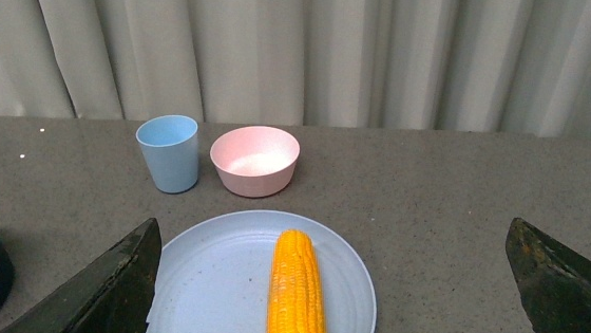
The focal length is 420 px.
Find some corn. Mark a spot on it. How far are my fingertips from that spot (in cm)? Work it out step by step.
Where the fingertips would meet: at (323, 228), depth ≈ 10.0 cm
Corn: at (296, 318), depth ≈ 33.9 cm
Forward = object depth - fingertip depth = 33.9 - 10.0 = 23.9 cm
Right of the fingertips ≈ -0.4 cm
Down from the fingertips ≈ 12.7 cm
Total distance = sqrt(forward^2 + right^2 + down^2) = sqrt(23.9^2 + (-0.4)^2 + 12.7^2) = 27.1 cm
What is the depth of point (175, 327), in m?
0.381
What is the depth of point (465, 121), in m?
0.704
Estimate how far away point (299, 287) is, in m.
0.366
